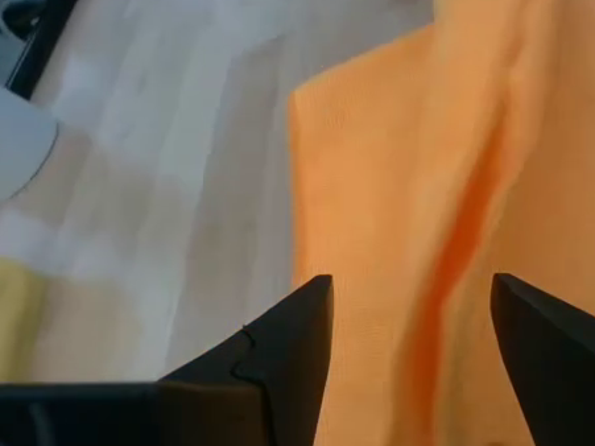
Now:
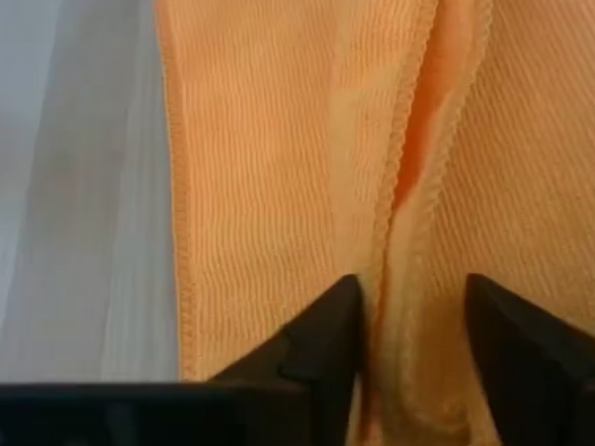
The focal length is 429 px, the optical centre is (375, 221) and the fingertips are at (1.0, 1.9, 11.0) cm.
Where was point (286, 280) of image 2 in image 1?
[377, 333]
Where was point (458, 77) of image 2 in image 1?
[510, 170]
